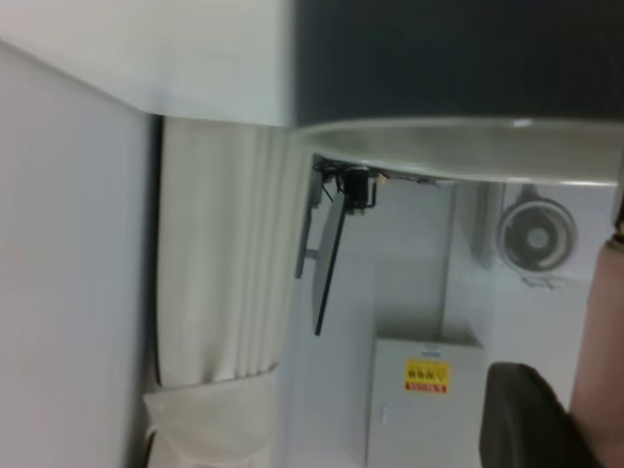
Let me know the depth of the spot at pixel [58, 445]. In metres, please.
0.614 m

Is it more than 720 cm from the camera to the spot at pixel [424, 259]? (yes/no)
No

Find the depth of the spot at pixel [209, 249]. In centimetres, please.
77.2 cm

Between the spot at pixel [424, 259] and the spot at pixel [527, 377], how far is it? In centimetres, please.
321.3 cm

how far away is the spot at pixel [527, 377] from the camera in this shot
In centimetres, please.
11.6 cm

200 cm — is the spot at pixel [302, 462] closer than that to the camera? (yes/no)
No

